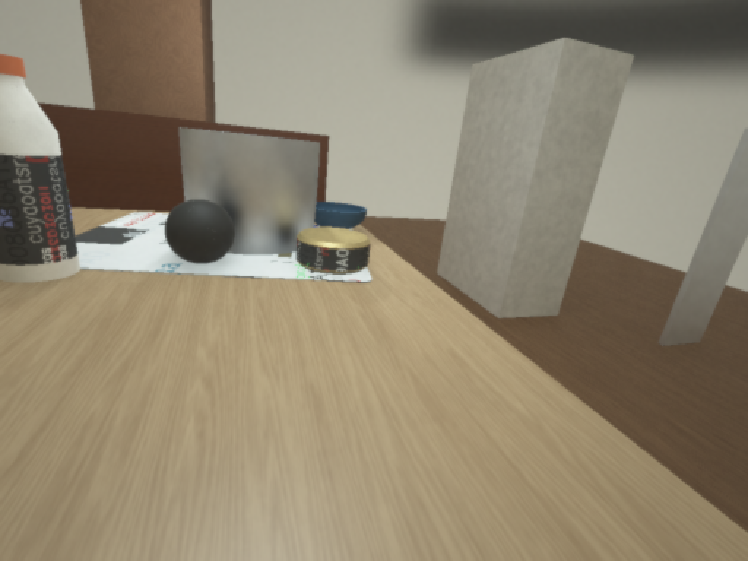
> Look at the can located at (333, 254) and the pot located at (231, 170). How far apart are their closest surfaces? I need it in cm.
1.7 centimetres.
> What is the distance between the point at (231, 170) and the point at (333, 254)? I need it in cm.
14.5 centimetres.
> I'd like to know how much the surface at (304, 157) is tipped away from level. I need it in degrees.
89 deg.
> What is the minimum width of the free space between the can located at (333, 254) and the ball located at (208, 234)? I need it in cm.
6.5 centimetres.
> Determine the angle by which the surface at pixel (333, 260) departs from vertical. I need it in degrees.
0 deg.
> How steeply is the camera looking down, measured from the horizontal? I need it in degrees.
20 deg.
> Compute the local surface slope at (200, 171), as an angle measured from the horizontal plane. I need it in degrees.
89 deg.
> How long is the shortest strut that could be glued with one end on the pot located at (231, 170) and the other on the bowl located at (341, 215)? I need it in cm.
2.9 centimetres.
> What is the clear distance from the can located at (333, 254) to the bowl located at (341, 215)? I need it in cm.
11.2 centimetres.
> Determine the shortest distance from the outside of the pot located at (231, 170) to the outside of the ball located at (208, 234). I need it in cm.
0.7 centimetres.
